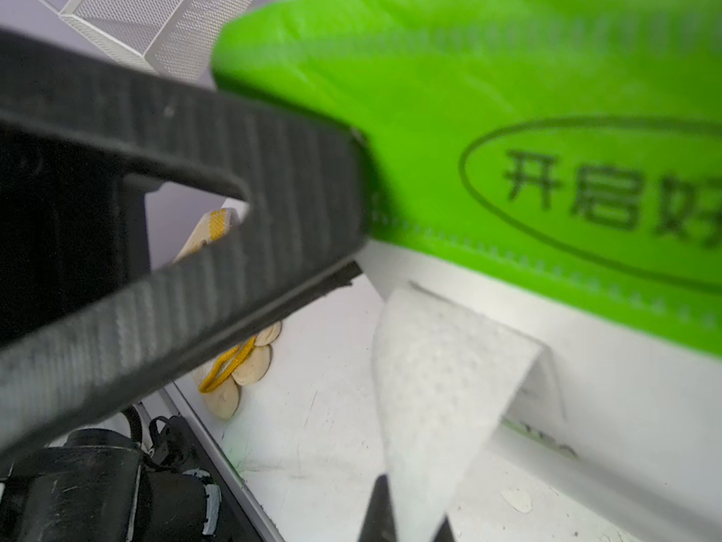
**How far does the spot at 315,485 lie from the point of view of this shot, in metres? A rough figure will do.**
around 0.35 m

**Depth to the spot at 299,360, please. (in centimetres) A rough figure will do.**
around 41 cm

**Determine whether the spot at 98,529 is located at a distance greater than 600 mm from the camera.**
nope

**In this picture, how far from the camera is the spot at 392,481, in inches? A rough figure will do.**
around 3 in

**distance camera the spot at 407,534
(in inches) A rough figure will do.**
around 3 in

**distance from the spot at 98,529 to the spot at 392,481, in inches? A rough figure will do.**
around 12 in

